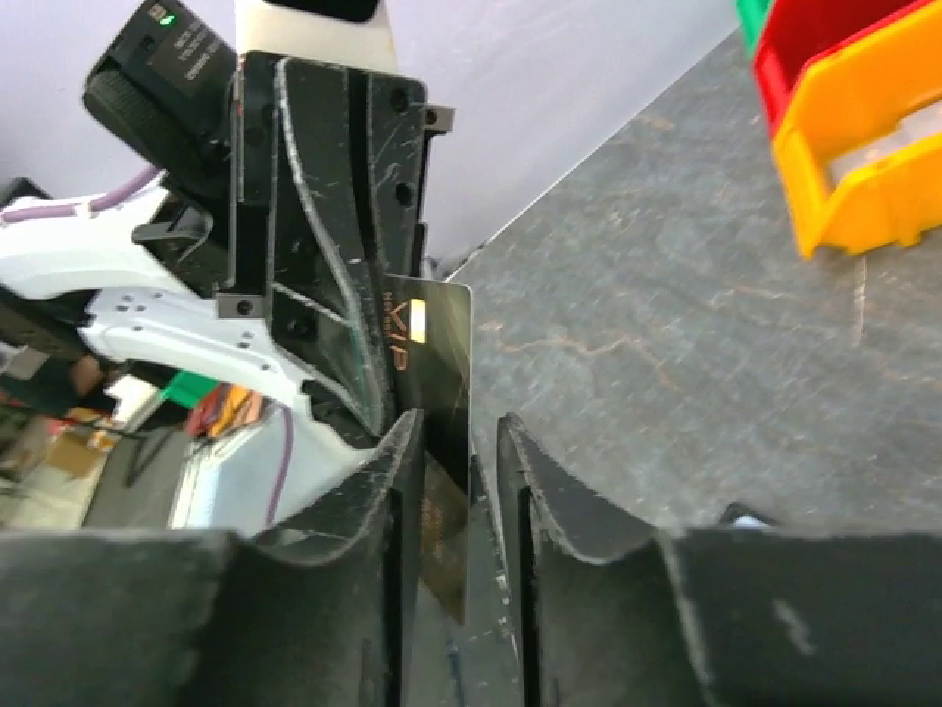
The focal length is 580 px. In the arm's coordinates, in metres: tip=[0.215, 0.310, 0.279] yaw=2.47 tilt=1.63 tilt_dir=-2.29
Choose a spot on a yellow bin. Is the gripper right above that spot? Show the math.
Yellow bin: at (855, 96)
Where the gripper would land: (460, 423)
Error right in the picture ≈ 0.191 m
Error up in the picture ≈ 0.310 m
Picture right, in the arm's axes = (cos(yaw), sin(yaw)) = (cos(2.47), sin(2.47)) = (-0.783, 0.622)
Picture up, in the arm's axes = (-sin(yaw), cos(yaw)) = (-0.622, -0.783)
Move = error right * picture right + error up * picture up = 0.191 * (-0.783, 0.622) + 0.310 * (-0.622, -0.783) = (-0.342, -0.124) m
Target = tip + move = (0.215, 0.310) + (-0.342, -0.124) = (-0.127, 0.186) m
Distance to move = sqrt((-0.342)^2 + (-0.124)^2) = 0.364 m
Lined up (within 0.02 m)? 0.364 >= 0.02, so no
